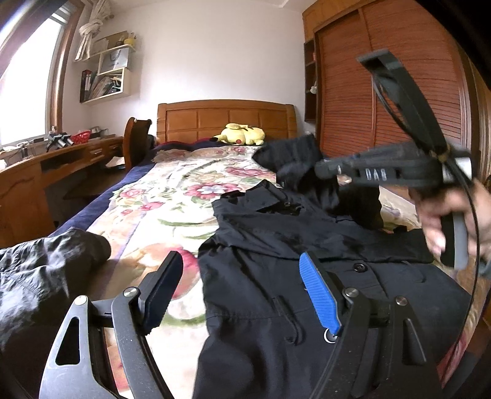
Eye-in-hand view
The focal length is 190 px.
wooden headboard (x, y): (224, 118)
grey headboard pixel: Not found
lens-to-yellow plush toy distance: 154 centimetres
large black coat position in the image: (276, 276)
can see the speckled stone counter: No
